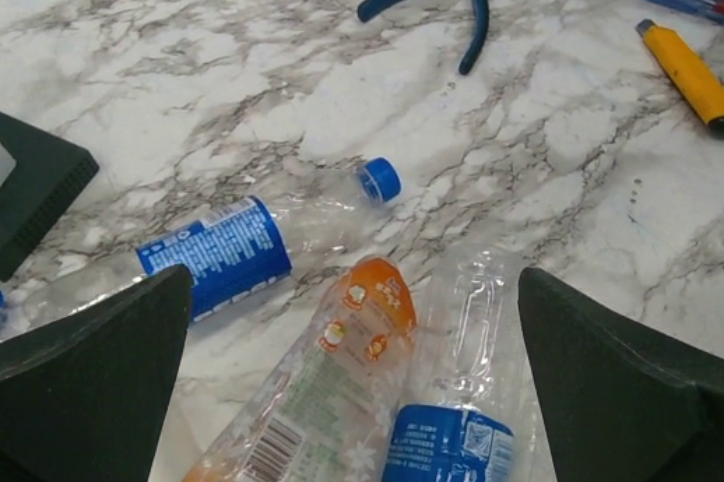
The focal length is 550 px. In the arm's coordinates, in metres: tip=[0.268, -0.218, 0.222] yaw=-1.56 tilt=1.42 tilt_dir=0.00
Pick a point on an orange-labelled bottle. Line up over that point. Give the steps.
Orange-labelled bottle: at (326, 407)
Spot straight below the gripper: (344, 397)
Offset right in the picture ≈ -0.008 m
Offset up in the picture ≈ -0.006 m
Picture right, in the arm's axes = (cos(yaw), sin(yaw)) = (cos(-1.56), sin(-1.56)) = (0.011, -1.000)
Picture up, in the arm's axes = (-sin(yaw), cos(yaw)) = (1.000, 0.011)
Move = offset right * picture right + offset up * picture up = -0.008 * (0.011, -1.000) + (-0.006) * (1.000, 0.011) = (-0.006, 0.008) m
Goal = tip + move = (0.268, -0.218) + (-0.006, 0.008) = (0.262, -0.210) m
Length of the move = sqrt((-0.006)^2 + 0.008^2) = 0.010 m
Lined up before the move (within 0.02 m)? 0.010 < 0.02, so yes
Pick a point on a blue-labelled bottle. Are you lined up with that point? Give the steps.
Blue-labelled bottle: at (447, 456)
Spot straight below the gripper: (344, 397)
Offset right in the picture ≈ 0.051 m
Offset up in the picture ≈ -0.027 m
Picture right, in the arm's axes = (cos(yaw), sin(yaw)) = (cos(-1.56), sin(-1.56)) = (0.011, -1.000)
Picture up, in the arm's axes = (-sin(yaw), cos(yaw)) = (1.000, 0.011)
Move = offset right * picture right + offset up * picture up = 0.051 * (0.011, -1.000) + (-0.027) * (1.000, 0.011) = (-0.026, -0.051) m
Goal = tip + move = (0.268, -0.218) + (-0.026, -0.051) = (0.242, -0.269) m
Length of the move = sqrt((-0.026)^2 + (-0.051)^2) = 0.057 m
Lined up (within 0.02 m)? 0.057 >= 0.02, so no
